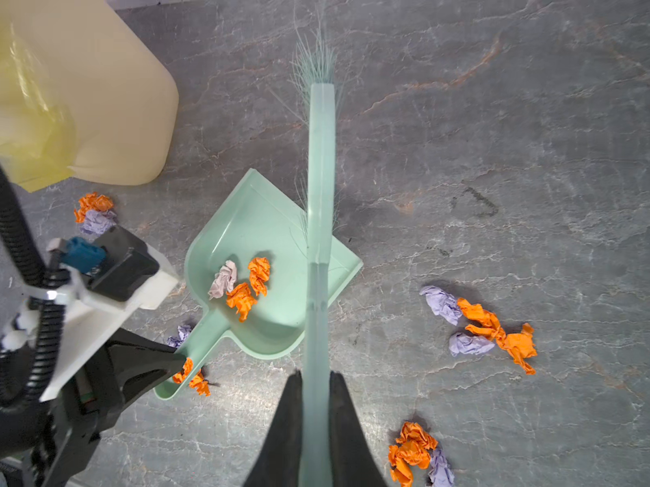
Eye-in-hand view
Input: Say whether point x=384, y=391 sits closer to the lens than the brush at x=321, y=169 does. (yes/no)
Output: No
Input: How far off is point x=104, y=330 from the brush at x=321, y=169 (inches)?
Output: 6.4 inches
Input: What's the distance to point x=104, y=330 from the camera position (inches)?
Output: 6.3 inches
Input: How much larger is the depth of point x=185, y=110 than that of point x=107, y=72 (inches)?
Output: 4.8 inches
